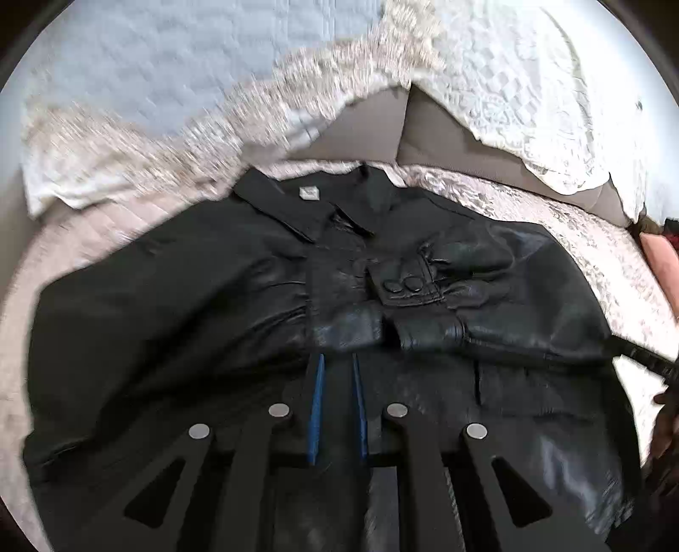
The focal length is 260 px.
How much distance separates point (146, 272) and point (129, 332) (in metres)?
0.065

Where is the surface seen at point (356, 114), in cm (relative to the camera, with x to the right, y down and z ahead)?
(3.0, -24.2, 30.2)

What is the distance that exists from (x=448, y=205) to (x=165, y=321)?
33.3 centimetres

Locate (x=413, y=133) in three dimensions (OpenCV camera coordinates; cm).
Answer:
(13.3, -26.7, 37.3)

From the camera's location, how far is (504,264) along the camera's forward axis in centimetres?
25.7

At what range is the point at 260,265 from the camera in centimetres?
18.8

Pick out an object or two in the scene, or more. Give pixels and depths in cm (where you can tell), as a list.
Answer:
- black leather jacket (170, 319): 14.3 cm
- white lace throw (531, 106)

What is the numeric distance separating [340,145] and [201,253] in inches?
10.13

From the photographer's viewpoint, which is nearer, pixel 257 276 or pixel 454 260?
pixel 257 276

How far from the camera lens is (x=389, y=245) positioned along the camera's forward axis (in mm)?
245

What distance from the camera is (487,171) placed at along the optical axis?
1.274 ft

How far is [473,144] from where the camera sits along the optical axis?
350mm

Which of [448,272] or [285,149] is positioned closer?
[448,272]

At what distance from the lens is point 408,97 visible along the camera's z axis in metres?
0.320

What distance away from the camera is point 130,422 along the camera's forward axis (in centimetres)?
11.2

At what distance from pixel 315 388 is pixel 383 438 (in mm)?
33

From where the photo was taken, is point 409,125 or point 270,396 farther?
point 409,125

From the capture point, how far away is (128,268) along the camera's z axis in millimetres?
182
